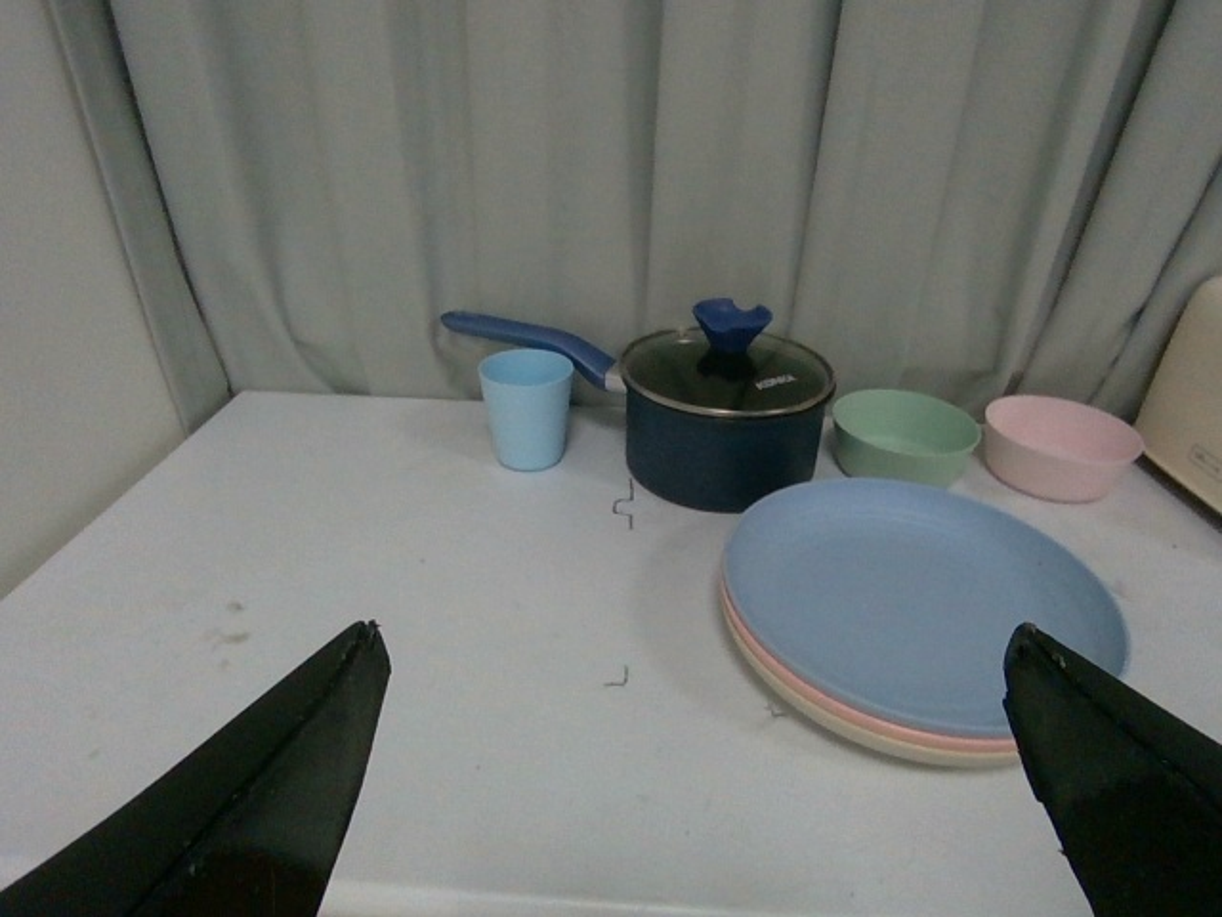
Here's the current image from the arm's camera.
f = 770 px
Compare the depth of the light blue cup and the blue plate. Which is farther?
A. the blue plate
B. the light blue cup
=> B. the light blue cup
Calculate the distance from the blue plate @ 888,591 to the green bowl @ 905,428.
A. 24cm
B. 12cm
C. 6cm
=> A. 24cm
Before the grasp: does the light blue cup fit within a 12cm grip aperture?
A. No
B. Yes
=> B. Yes
